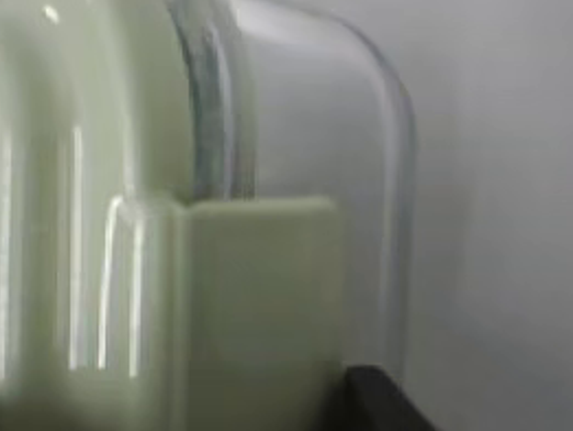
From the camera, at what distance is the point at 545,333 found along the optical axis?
14.0cm

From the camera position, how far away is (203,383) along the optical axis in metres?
0.093

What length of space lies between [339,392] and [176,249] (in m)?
0.028

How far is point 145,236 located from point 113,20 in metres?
0.020

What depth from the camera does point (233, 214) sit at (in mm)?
95

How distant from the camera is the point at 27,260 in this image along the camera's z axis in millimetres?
98

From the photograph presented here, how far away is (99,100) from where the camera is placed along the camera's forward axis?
95mm

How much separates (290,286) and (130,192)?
0.059 feet

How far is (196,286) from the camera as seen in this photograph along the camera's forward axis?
0.092 m

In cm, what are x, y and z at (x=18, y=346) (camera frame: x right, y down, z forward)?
(-2.5, 1.2, 9.9)

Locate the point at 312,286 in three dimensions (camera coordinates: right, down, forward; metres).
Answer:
(0.002, 0.007, 0.103)

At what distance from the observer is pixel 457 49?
149 mm

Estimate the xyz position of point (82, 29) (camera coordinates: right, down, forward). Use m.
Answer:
(-0.019, -0.017, 0.097)

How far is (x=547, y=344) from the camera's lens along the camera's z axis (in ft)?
0.459

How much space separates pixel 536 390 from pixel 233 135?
2.34 inches

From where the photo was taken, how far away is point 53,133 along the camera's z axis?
0.099 m
